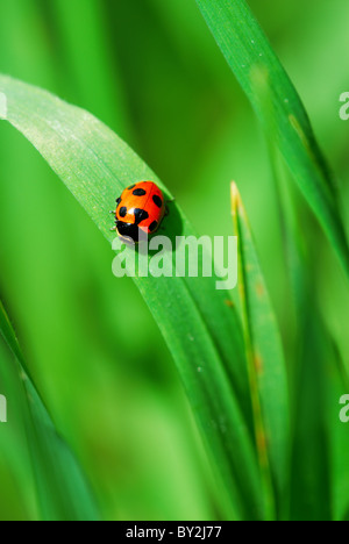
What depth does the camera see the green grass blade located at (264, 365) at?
0.077 metres.
